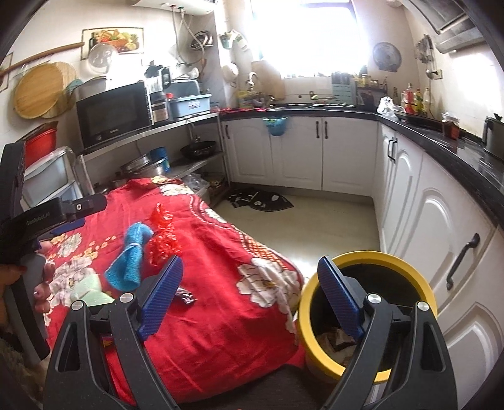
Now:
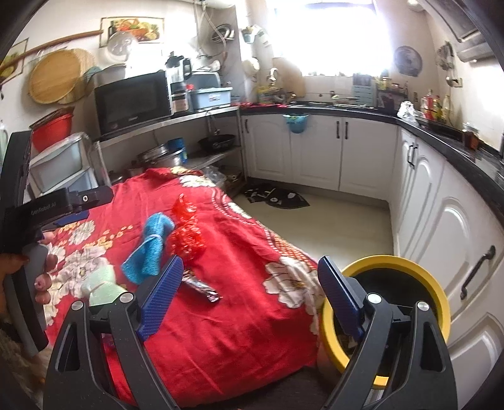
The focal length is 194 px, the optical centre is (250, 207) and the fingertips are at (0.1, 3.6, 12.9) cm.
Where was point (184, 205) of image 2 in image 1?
[161, 213]
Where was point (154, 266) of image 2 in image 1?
[134, 272]
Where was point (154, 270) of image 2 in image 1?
[134, 276]
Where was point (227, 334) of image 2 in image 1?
[201, 333]
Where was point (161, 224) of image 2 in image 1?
[140, 233]
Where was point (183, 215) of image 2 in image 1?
[160, 223]
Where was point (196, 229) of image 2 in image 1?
[172, 236]
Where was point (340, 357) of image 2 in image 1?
[319, 355]
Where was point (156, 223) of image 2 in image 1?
[135, 232]
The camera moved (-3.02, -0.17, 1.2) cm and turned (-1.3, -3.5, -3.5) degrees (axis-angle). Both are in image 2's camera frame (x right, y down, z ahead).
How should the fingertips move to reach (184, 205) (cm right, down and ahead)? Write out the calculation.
Same point in image 1: (161, 213)
Lens distortion: too large to triangulate
Depth: about 36.0 cm
Right of the camera: about -12.9 cm
Down from the camera: about -0.4 cm
From the fingertips = (right, down, depth) - fingertips = (-12.9, -0.4, 36.0) - (0.1, 3.6, 12.9) = (-13.0, -4.0, 23.1) cm
Between the fingers? no
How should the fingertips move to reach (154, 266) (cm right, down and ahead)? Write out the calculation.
Same point in image 1: (134, 272)
Lens distortion: too large to triangulate
Depth: about 27.1 cm
Right of the camera: about -15.4 cm
Down from the camera: about 9.3 cm
From the fingertips = (right, down, depth) - fingertips = (-15.4, 9.3, 27.1) - (0.1, 3.6, 12.9) = (-15.5, 5.7, 14.2) cm
Between the fingers? no
